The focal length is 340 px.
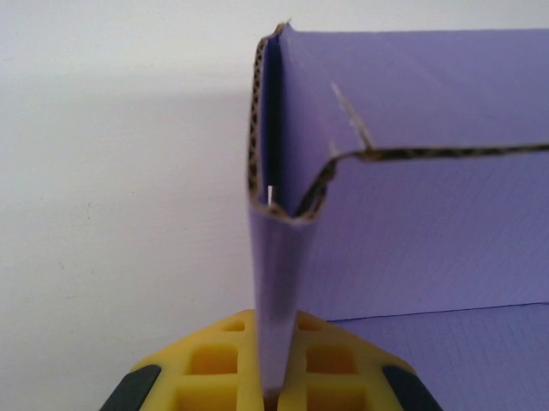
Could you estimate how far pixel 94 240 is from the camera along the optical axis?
18.7 centimetres

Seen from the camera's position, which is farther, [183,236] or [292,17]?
[292,17]

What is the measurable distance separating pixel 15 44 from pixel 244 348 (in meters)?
0.27

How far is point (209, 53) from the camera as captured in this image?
0.25 m

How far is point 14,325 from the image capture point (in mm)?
167

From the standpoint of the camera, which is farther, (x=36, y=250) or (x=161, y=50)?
(x=161, y=50)

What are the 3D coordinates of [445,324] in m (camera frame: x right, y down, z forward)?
(0.062, 0.043, 0.119)

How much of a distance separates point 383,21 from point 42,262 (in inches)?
11.99

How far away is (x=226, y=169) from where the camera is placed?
0.21 meters

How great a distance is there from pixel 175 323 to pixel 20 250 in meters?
0.09

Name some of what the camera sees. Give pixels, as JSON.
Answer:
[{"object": "paper box", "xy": [429, 128]}]

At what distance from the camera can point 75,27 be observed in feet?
0.80

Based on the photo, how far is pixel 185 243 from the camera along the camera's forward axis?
192mm

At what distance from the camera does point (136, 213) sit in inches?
7.70

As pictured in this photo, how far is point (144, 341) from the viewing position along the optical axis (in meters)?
0.17

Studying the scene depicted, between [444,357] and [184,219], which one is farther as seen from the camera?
[184,219]

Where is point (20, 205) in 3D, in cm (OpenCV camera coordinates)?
(-14.3, 0.0, 19.0)

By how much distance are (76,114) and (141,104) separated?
41mm
